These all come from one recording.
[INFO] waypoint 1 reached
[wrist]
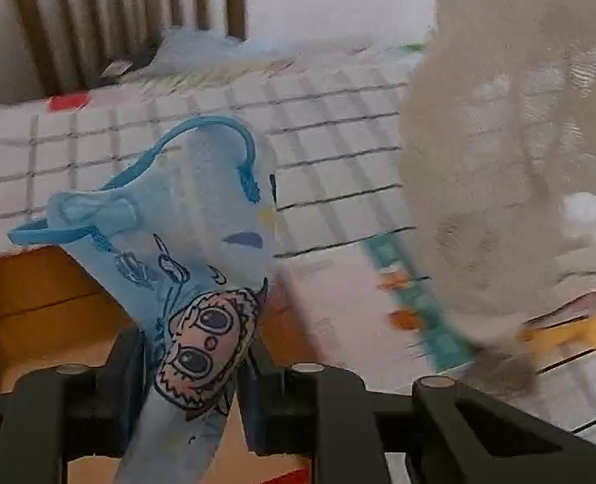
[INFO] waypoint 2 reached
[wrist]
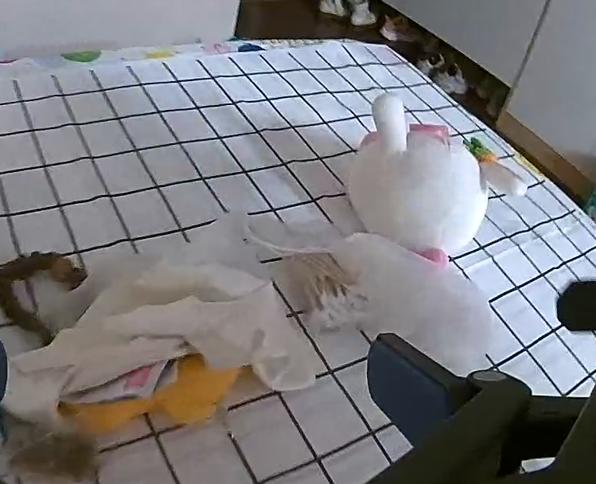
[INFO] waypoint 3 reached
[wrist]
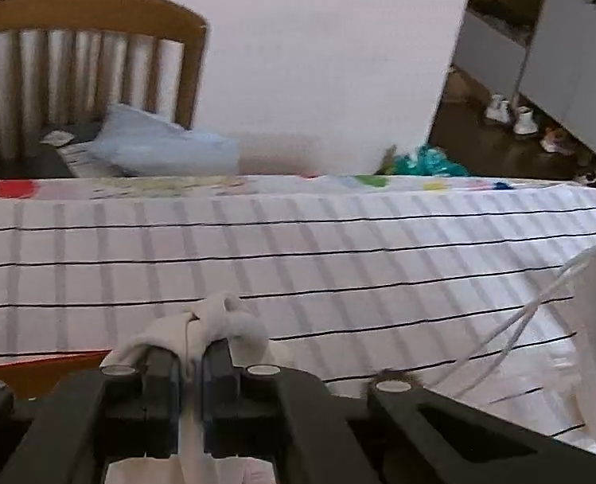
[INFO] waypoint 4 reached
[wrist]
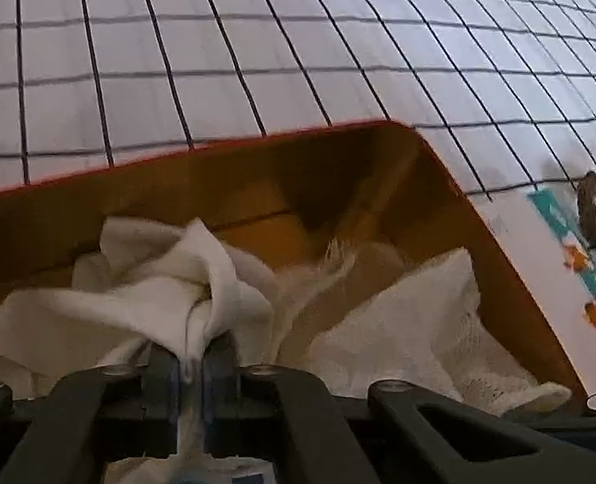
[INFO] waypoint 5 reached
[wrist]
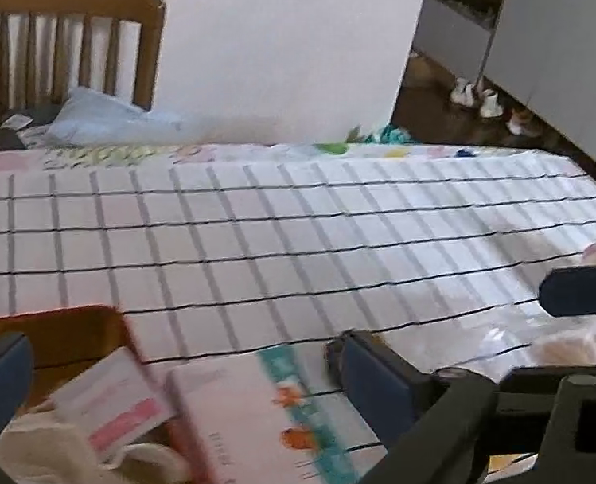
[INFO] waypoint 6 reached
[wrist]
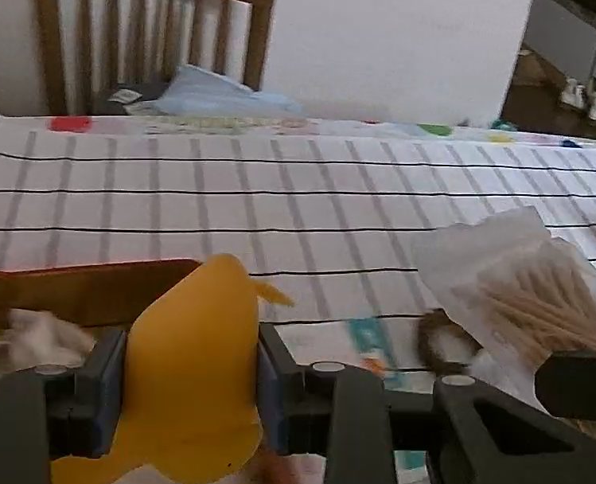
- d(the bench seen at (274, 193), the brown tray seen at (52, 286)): 23.0 cm
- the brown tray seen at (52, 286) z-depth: 32.6 cm
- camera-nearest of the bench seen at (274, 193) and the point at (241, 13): the bench seen at (274, 193)
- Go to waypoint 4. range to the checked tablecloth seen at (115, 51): 29.2 cm
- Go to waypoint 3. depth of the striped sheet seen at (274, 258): 54.0 cm
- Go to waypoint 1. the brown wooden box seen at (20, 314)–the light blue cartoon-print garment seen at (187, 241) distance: 28.0 cm
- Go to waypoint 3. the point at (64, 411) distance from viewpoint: 8.9 cm
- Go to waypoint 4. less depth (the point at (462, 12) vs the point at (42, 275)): the point at (42, 275)
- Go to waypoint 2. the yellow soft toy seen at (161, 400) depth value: 28.9 cm
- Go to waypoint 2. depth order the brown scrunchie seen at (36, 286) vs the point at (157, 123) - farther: the point at (157, 123)
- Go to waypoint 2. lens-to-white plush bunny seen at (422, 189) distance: 41.1 cm
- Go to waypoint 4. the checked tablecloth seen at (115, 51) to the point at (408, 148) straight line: 16.5 cm
